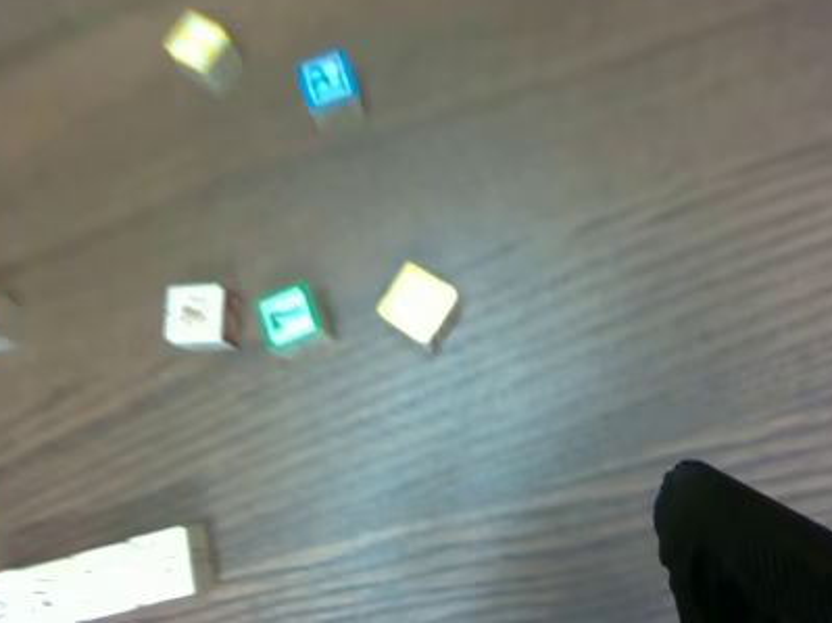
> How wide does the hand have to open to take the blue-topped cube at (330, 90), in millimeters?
32 millimeters.
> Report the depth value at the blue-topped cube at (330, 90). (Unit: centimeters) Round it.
39 centimeters.
